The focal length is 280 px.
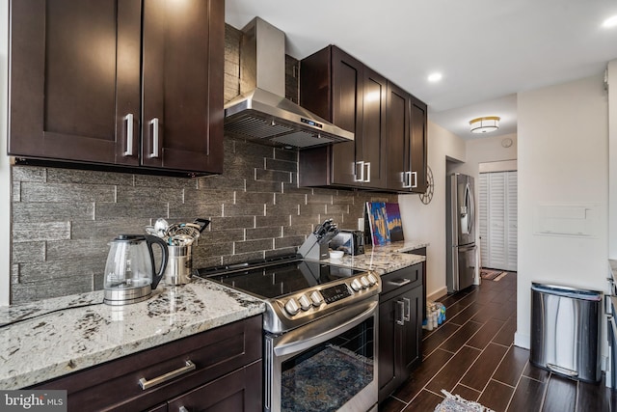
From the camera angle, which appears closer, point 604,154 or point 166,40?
point 166,40

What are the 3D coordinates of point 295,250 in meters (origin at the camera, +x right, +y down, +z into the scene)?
(-0.10, 0.35, 2.28)

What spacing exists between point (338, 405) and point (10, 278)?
5.18ft

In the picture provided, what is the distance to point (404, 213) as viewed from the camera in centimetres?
362

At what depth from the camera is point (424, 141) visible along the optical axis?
327 centimetres

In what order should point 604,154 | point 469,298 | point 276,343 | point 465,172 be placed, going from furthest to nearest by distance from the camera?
point 465,172 → point 469,298 → point 604,154 → point 276,343

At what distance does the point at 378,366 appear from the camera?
1.78 m

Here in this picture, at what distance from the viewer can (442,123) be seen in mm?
4168

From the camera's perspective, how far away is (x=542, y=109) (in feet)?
9.01

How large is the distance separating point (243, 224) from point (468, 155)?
4.97m

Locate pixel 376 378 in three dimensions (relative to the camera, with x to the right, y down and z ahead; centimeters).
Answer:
(42, 106, 174)

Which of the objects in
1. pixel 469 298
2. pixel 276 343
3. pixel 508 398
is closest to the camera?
pixel 276 343

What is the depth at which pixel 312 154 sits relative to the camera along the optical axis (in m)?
2.21

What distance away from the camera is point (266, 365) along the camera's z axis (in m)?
1.16

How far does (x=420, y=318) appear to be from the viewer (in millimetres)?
2344

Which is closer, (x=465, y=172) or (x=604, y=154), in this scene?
(x=604, y=154)

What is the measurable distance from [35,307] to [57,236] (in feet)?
0.95

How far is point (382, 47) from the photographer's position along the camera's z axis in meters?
2.13

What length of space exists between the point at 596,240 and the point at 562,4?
1.99m

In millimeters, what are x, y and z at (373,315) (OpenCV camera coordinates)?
(395, 661, 1727)

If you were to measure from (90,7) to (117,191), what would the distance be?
0.75 m

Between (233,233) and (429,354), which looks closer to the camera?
(233,233)

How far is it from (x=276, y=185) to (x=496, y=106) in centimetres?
303
